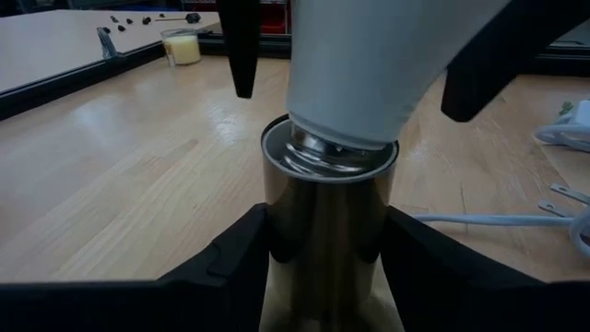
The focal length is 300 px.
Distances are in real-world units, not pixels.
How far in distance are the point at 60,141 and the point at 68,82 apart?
139 mm

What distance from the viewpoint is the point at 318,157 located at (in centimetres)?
7.3

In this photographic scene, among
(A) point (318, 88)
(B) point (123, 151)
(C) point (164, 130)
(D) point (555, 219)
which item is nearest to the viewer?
(A) point (318, 88)

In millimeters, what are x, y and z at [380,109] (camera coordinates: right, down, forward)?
(18, -13, 66)

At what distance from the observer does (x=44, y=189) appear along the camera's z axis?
0.645ft

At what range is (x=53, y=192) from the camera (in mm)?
194

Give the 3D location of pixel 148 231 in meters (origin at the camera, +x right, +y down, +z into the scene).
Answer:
(-0.082, 0.034, 0.163)

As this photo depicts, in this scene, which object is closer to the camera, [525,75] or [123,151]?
[123,151]

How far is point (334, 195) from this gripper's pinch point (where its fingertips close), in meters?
0.039

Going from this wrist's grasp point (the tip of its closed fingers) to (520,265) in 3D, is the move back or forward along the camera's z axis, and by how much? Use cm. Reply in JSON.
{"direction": "forward", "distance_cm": 2.9}

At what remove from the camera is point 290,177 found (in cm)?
7.4

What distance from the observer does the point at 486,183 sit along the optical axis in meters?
0.190

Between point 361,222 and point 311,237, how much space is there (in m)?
0.014

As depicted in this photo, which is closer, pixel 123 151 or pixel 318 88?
pixel 318 88

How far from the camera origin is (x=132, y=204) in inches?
7.19

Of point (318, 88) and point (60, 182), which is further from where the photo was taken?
point (60, 182)

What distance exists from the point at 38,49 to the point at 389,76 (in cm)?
69.9

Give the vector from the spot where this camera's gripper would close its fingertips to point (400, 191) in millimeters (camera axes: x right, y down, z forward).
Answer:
(54, -5, 76)

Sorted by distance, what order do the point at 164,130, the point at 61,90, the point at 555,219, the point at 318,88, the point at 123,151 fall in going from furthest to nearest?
the point at 61,90 → the point at 164,130 → the point at 123,151 → the point at 555,219 → the point at 318,88

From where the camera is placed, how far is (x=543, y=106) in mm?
287

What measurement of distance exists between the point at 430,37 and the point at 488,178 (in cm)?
17.3

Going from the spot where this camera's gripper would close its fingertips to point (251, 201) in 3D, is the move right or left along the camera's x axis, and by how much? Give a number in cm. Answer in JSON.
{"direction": "left", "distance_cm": 3.8}

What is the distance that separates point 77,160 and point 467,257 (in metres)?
0.260

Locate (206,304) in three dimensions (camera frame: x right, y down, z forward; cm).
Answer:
(-1.5, 2.2, 4.8)

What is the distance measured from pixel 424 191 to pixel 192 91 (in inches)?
10.84

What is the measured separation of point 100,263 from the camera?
14.6cm

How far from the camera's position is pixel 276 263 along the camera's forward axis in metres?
0.099
